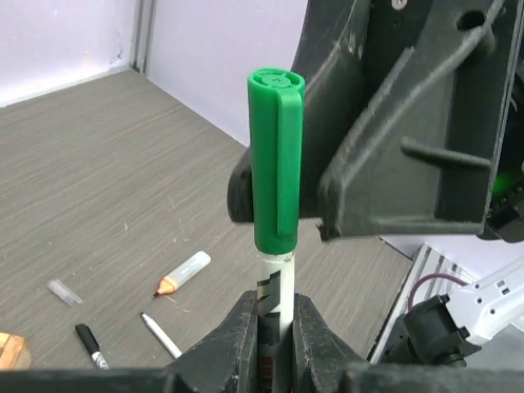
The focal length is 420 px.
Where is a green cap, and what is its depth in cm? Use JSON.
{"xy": [274, 90], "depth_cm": 8.3}
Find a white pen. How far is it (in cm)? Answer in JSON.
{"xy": [153, 326], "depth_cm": 51.3}
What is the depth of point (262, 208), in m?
0.10
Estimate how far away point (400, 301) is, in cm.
69.9
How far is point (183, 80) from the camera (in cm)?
87.8
